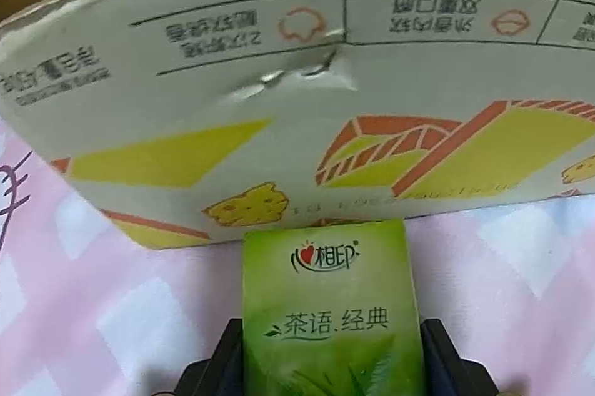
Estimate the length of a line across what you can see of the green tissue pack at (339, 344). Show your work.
Real span ≈ 4.9 cm
Opposite edges: (244, 351), (420, 339)
Span in pixels = √((420 − 244)² + (351 − 339)²) = 176 px
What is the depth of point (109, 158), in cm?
8.3
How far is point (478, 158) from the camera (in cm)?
10.9
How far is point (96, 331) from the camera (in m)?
0.132
